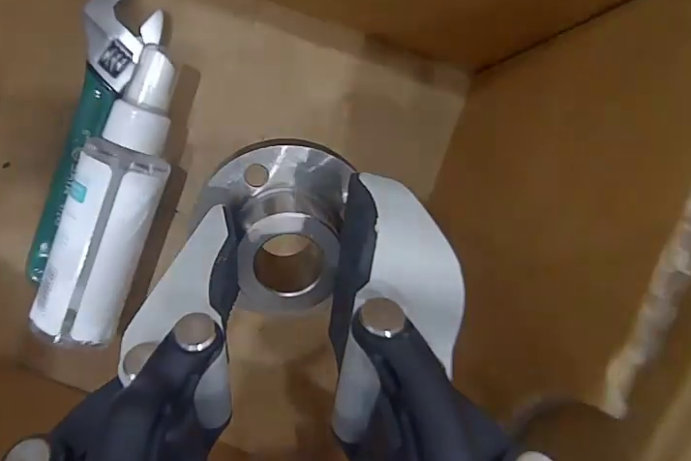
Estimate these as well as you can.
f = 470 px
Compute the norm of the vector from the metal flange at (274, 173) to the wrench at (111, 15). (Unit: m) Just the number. 0.134
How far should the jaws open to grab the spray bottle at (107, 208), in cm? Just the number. 3.8
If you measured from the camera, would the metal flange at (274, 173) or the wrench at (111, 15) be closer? metal flange
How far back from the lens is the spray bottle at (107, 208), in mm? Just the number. 195
